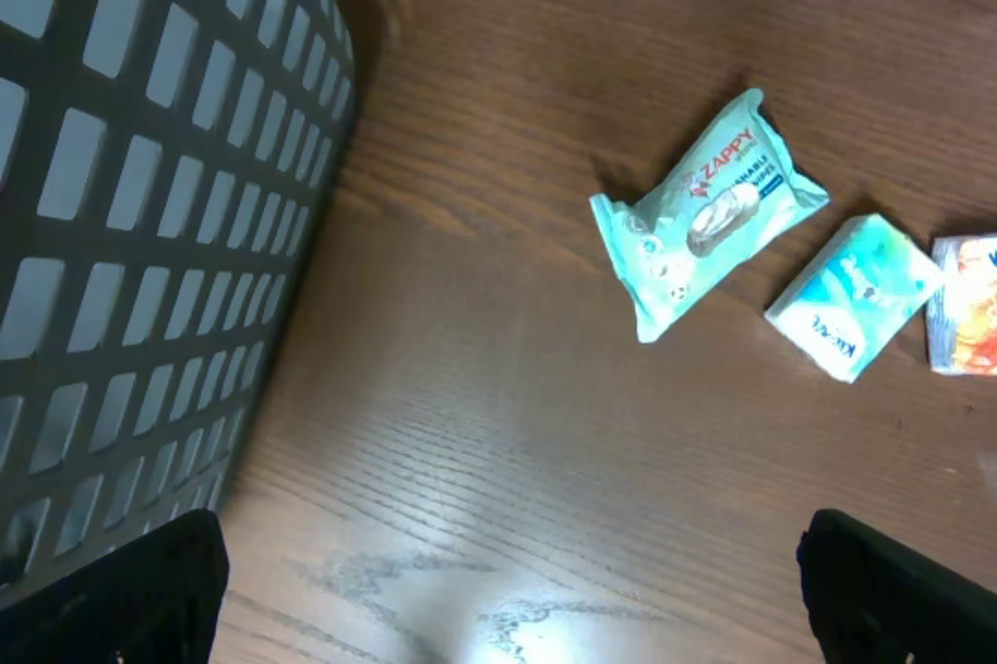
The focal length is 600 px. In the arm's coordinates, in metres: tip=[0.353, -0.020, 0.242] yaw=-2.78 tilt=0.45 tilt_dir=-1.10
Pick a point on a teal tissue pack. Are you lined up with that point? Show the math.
Teal tissue pack: pixel (733, 196)
Where the gripper would land: (525, 388)
Offset right in the picture ≈ 0.102 m
Offset up in the picture ≈ 0.101 m
Picture right, in the arm's axes = (cos(yaw), sin(yaw)) = (cos(-2.78), sin(-2.78)) = (-0.935, -0.354)
Picture up, in the arm's axes = (-sin(yaw), cos(yaw)) = (0.354, -0.935)
Move = offset right · picture right + offset up · picture up = 0.102 · (-0.935, -0.354) + 0.101 · (0.354, -0.935) = (-0.060, -0.131) m
Goal = tip + move = (0.353, -0.020) + (-0.060, -0.131) = (0.293, -0.151) m
Length of the move = √((-0.060)² + (-0.131)²) = 0.144 m
Lined up (within 0.02 m)? 0.144 ≥ 0.02, so no
